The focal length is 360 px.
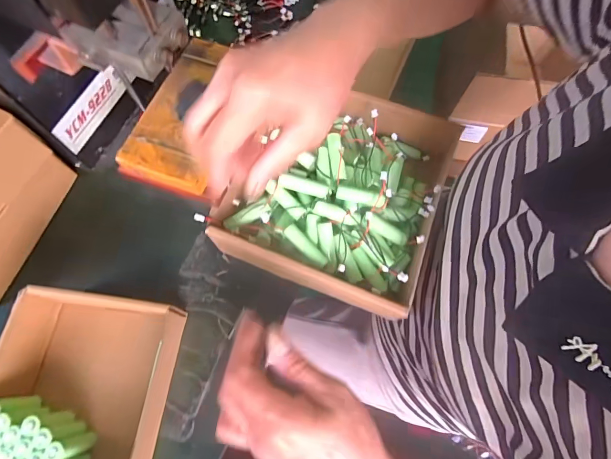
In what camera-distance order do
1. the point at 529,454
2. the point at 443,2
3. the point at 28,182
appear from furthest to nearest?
1. the point at 28,182
2. the point at 443,2
3. the point at 529,454

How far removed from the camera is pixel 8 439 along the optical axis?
283 millimetres

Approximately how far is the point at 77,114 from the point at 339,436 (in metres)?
0.388

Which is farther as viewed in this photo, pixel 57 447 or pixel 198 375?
pixel 198 375

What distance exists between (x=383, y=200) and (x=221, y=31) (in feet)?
1.149

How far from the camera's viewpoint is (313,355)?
1.683 feet

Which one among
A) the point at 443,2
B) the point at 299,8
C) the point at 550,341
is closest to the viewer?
the point at 550,341

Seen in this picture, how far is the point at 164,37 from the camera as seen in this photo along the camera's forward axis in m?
0.252

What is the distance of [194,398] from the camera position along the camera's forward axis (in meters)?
0.335

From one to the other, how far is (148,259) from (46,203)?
4.85 inches

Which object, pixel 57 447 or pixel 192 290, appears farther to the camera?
pixel 192 290

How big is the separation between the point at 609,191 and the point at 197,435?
1.150ft

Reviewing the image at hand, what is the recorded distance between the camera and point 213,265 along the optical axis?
14.89 inches

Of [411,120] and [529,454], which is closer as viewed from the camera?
[529,454]

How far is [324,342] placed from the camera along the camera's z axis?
51.6 centimetres

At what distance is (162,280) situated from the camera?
0.370m

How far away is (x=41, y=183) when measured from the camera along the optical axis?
1.228 feet

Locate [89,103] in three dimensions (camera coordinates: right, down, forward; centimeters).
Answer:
(-23.0, -13.3, 38.4)

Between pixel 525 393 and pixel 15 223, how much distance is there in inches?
18.18

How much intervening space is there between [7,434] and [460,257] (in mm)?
382

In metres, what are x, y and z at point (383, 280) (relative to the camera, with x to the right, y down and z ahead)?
(0.074, 0.048, 0.339)

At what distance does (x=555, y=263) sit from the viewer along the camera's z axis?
7.63 inches

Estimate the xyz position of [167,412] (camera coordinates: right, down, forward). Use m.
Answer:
(-0.127, 0.168, 0.332)
